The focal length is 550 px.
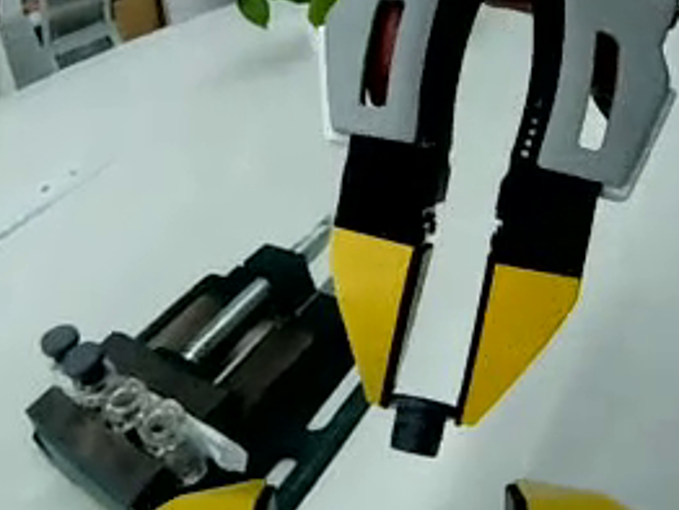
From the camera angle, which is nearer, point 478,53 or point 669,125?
point 669,125

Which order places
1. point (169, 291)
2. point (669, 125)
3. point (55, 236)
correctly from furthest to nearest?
point (669, 125) > point (55, 236) > point (169, 291)

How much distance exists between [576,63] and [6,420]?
0.319 metres

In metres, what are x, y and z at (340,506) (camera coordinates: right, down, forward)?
(-0.001, 0.103, 0.209)

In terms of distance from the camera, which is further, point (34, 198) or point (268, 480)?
point (34, 198)

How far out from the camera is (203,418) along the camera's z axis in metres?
0.200

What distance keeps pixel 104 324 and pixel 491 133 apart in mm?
369

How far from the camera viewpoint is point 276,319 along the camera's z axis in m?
0.269

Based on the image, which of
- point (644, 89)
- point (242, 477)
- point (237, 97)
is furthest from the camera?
point (237, 97)

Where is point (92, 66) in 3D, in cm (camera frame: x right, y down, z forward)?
(-51.3, -38.5, 100.2)

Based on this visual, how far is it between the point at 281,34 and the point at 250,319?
31.61 inches

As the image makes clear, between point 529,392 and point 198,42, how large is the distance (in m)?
0.966

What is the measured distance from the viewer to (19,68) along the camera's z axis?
3.334 ft

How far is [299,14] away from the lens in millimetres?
1109

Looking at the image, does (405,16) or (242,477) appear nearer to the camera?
(405,16)

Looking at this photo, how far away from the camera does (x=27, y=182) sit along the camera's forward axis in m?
0.534

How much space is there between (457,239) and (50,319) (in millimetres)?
281

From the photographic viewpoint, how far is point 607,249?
0.330m

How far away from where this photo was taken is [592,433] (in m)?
0.219

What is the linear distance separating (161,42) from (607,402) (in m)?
1.110

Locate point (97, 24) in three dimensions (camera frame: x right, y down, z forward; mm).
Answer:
(-1330, -1238, 2588)

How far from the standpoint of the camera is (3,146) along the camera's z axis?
664mm

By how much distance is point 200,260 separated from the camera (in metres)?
0.371
